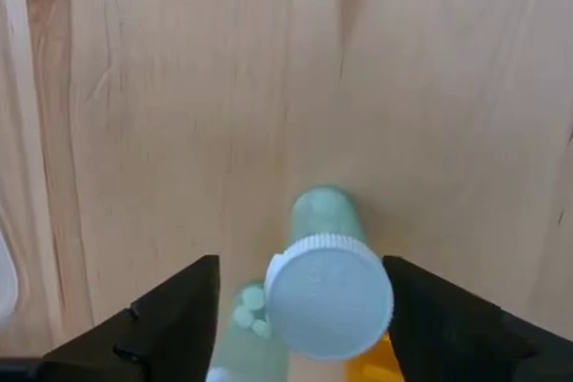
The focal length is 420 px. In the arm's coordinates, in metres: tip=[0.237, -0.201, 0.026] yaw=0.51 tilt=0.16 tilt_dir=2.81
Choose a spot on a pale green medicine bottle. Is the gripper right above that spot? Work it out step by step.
Pale green medicine bottle: at (328, 285)
Spot straight below the gripper: (308, 276)
Error right in the image ≈ 0.004 m
Error up in the image ≈ 0.010 m, after correcting for the viewing angle (in raw pixels, the point is below the landing spot)
Image right, in the arm's axes = (cos(yaw), sin(yaw)) = (cos(0.51), sin(0.51)) = (0.873, 0.488)
Image up, in the arm's axes = (-sin(yaw), cos(yaw)) = (-0.488, 0.873)
Move = error right × image right + error up × image up = 0.004 × (0.873, 0.488) + 0.010 × (-0.488, 0.873) = (-0.001, 0.011) m
Target = tip + move = (0.237, -0.201) + (-0.001, 0.011) = (0.236, -0.190) m
Length of the move = √((-0.001)² + 0.011²) = 0.011 m
Lined up (within 0.02 m)? 0.011 < 0.02, so yes
